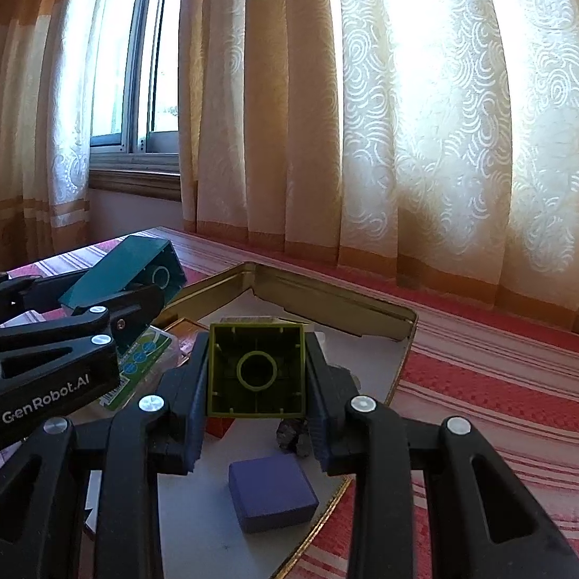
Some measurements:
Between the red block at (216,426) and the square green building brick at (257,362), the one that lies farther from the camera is the red block.
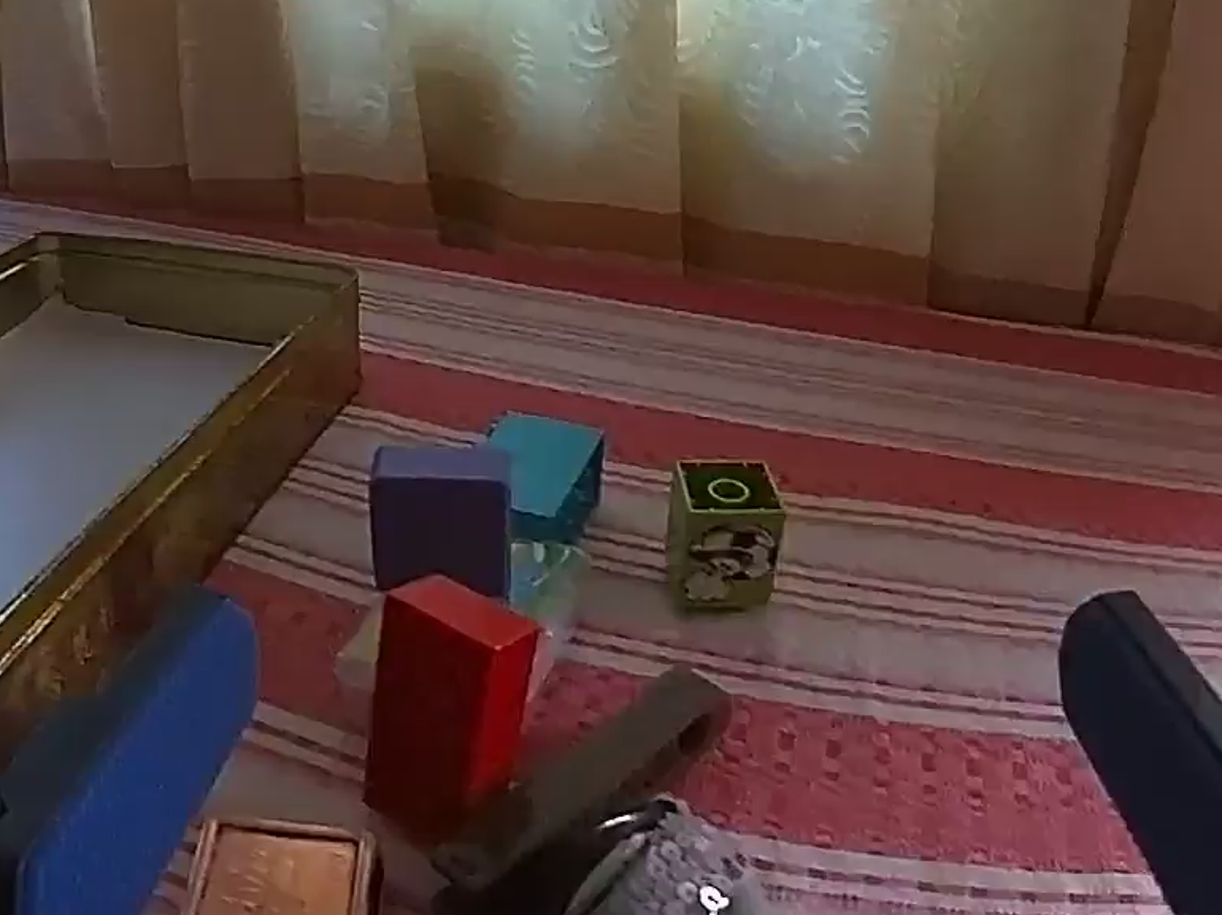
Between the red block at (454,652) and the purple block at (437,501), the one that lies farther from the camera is the purple block.
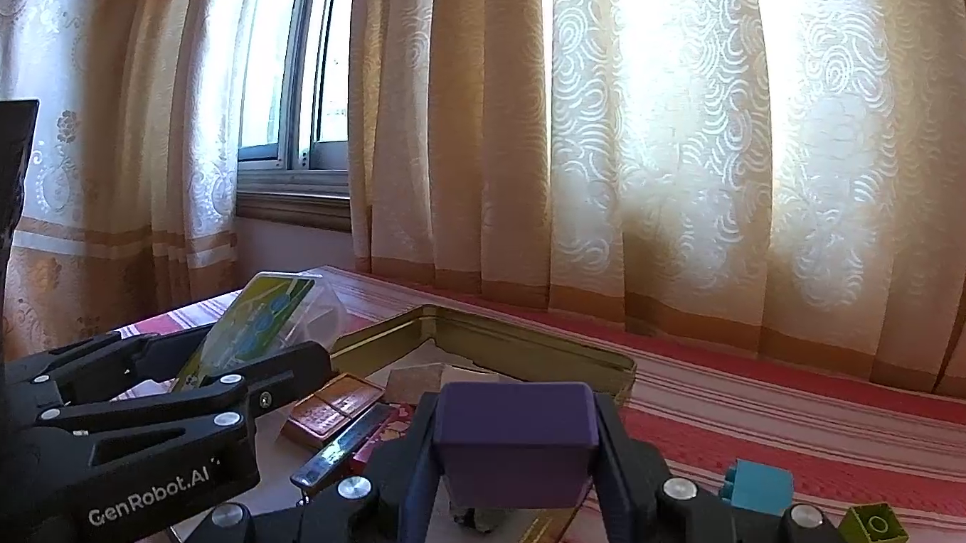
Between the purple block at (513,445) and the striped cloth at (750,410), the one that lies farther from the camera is the striped cloth.
